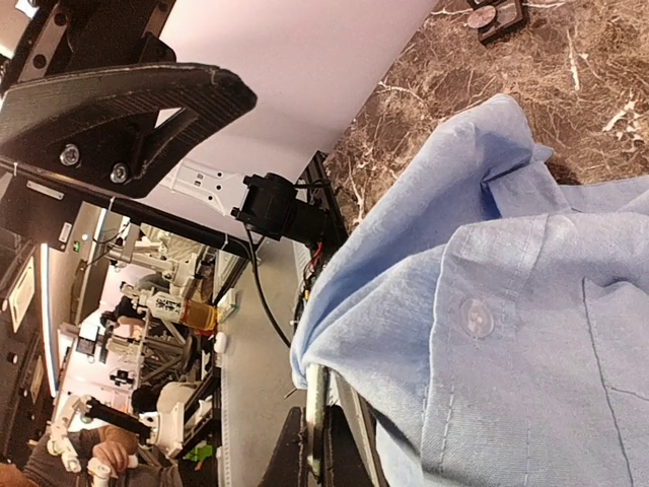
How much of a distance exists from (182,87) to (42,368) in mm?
5035

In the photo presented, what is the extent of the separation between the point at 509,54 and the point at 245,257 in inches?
26.88

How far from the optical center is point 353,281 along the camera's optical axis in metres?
0.116

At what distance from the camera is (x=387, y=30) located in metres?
0.518

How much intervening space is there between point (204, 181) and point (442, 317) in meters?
0.416

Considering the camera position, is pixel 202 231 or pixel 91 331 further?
pixel 91 331

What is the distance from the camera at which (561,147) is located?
237 mm

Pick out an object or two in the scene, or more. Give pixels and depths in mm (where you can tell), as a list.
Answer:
- shirt (527,305)
- brooch (316,407): 80 mm

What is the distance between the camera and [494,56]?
33.2cm

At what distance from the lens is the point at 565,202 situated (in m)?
0.198

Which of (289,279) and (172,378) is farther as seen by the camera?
(172,378)

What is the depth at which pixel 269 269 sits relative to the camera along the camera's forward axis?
713 millimetres

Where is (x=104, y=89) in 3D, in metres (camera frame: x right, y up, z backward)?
(-0.050, 0.036, -0.066)

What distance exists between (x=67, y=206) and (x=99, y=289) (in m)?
0.278

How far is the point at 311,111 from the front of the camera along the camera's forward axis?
0.621m

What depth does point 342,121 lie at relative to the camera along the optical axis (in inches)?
25.10

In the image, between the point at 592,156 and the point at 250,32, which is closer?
the point at 592,156

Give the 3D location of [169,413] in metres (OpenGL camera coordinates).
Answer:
(-0.442, -0.515, -0.911)
